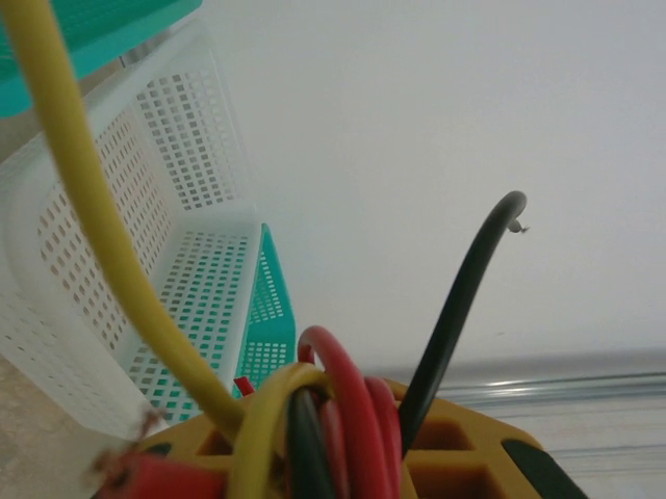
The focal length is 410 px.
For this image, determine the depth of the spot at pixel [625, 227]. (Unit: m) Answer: 0.687 m
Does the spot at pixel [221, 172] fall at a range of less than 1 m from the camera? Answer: yes
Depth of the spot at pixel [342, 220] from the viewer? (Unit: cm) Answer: 67.2 cm
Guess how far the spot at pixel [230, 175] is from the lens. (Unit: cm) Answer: 51.0 cm
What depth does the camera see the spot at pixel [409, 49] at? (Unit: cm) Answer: 51.1 cm
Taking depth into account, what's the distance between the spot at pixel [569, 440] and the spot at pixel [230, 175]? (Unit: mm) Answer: 827 mm
